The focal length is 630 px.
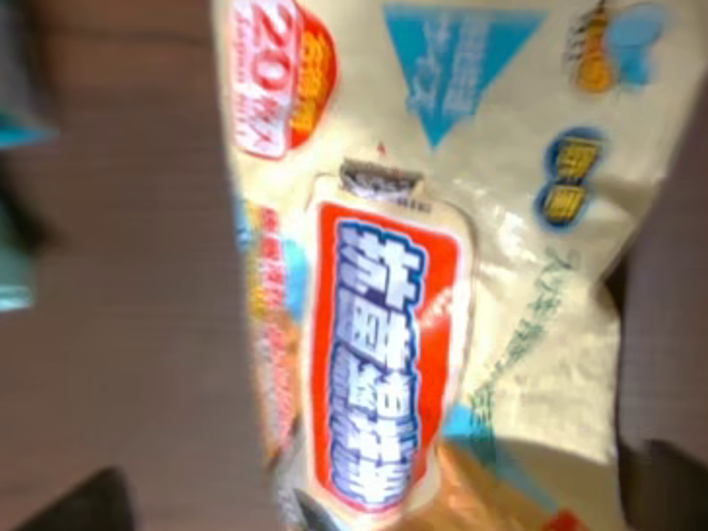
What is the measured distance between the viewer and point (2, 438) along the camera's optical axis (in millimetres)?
304

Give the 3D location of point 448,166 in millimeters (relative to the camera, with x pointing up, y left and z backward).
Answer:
(23, -22, -145)

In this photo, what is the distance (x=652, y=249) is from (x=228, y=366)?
5.98 inches

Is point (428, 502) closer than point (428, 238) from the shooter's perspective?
No

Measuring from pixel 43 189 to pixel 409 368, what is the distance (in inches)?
6.23

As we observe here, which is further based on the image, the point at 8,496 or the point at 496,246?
the point at 8,496

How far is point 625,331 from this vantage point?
0.181 meters

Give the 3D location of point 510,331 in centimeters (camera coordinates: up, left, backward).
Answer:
(-1.7, -4.1, -16.2)

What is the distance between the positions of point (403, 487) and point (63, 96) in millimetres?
170

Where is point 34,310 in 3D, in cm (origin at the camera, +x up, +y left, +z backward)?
(-1.9, 13.2, -26.3)

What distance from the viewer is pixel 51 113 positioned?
0.729 ft

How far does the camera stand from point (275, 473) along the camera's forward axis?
0.828ft

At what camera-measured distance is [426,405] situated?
0.169m

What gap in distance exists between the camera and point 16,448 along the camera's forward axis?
0.304 m

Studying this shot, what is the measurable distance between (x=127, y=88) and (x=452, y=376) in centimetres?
13.9

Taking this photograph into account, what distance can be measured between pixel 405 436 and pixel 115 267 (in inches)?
5.18

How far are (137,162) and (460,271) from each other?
125 mm

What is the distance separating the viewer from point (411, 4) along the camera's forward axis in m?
0.135

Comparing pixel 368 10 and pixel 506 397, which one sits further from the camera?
pixel 506 397

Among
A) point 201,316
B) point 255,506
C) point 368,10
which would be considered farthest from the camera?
point 255,506

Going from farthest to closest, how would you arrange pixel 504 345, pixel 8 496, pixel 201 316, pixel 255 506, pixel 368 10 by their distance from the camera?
pixel 8 496 → pixel 255 506 → pixel 201 316 → pixel 504 345 → pixel 368 10

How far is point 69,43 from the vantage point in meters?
0.209

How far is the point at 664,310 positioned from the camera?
0.574 ft
